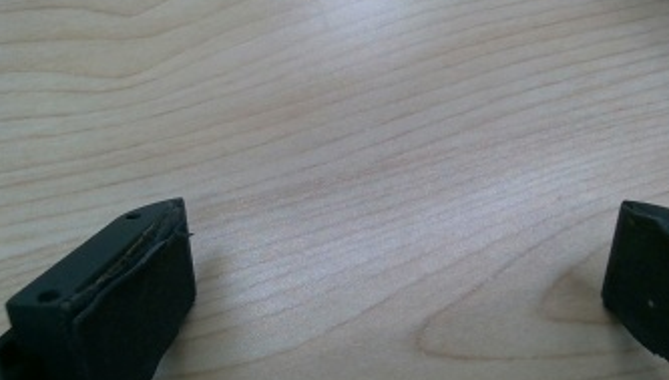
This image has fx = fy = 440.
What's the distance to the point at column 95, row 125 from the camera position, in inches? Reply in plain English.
The z-distance from the camera to the point at column 95, row 125 is 4.8 in.

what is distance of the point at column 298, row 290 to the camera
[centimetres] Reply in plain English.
From the lens, the point at column 298, row 290 is about 9.7 cm away.

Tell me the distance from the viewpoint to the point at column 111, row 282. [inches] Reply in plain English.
The point at column 111, row 282 sits 2.5 in from the camera.

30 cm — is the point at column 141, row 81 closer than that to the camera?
Yes

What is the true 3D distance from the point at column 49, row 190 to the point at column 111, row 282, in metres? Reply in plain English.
The distance from the point at column 49, row 190 to the point at column 111, row 282 is 0.064 m.

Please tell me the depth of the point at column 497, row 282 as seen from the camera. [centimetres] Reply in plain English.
Along the camera's viewing axis, the point at column 497, row 282 is 9.6 cm out.

